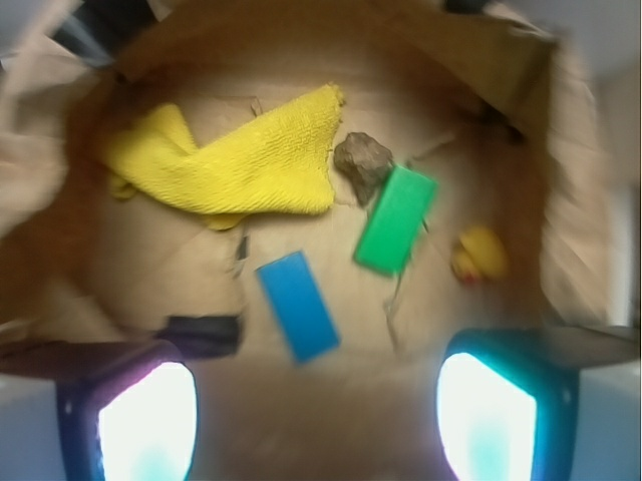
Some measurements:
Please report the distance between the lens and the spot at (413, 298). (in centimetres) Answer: 20.8 centimetres
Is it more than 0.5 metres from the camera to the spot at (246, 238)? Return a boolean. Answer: false
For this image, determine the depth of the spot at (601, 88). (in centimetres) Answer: 21.5 centimetres
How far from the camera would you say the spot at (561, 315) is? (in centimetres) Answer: 11.2 centimetres
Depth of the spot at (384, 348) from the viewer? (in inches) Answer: 8.2 inches
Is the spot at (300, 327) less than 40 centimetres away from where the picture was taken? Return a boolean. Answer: true
